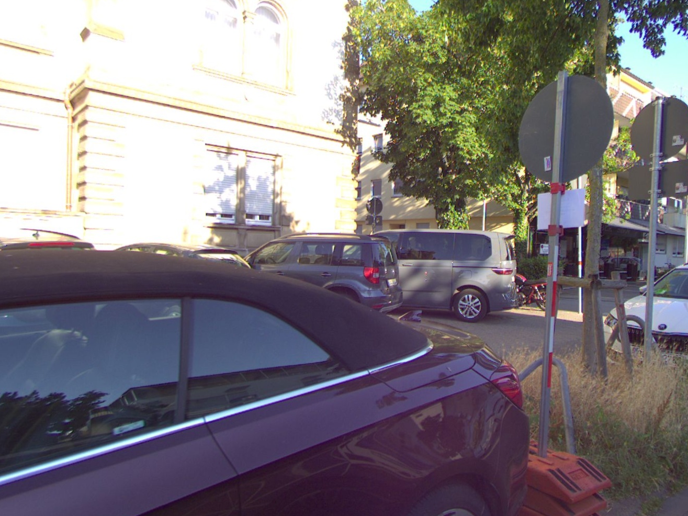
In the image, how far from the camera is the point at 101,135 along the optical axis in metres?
11.3

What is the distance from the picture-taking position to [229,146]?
44.0 feet

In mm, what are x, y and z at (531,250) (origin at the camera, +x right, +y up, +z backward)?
(8906, 344, -24533)

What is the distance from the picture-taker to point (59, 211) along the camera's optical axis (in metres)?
11.0

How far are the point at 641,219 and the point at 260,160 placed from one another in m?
21.9

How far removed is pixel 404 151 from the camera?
1623 centimetres

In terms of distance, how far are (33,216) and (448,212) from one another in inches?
427

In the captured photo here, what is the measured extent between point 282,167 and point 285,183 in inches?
17.1

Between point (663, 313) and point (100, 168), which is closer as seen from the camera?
point (663, 313)

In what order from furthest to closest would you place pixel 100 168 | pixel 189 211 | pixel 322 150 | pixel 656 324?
pixel 322 150 → pixel 189 211 → pixel 100 168 → pixel 656 324

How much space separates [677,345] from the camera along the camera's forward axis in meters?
5.50

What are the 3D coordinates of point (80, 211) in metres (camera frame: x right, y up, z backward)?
(-5.63, 0.97, -11.19)

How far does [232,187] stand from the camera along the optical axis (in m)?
13.6

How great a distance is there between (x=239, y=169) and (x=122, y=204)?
10.3 ft

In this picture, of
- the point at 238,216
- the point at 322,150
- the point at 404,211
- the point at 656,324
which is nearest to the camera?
the point at 656,324

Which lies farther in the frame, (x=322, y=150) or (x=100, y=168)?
(x=322, y=150)

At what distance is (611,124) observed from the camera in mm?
2806

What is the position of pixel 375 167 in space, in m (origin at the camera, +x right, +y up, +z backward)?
(1.99, 5.44, -32.37)

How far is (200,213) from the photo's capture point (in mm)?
12768

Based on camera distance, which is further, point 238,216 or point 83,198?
point 238,216

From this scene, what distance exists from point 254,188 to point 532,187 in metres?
15.0

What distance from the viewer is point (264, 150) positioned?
14.0 m

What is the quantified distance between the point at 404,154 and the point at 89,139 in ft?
29.6
